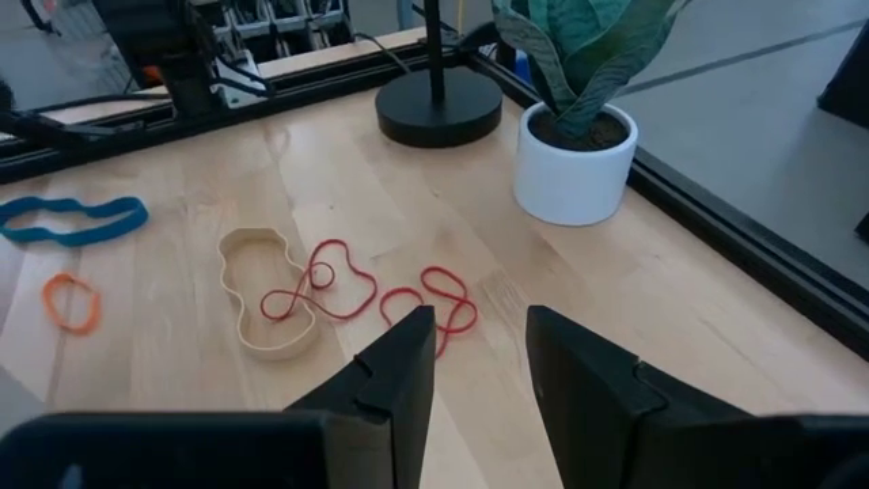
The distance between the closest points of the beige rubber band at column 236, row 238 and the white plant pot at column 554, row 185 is 20 centimeters.
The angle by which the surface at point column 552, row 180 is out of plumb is 1 deg.
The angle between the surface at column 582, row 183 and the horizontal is 90 deg.
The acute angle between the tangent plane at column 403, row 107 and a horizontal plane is 1 deg.
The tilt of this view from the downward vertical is 46 deg.
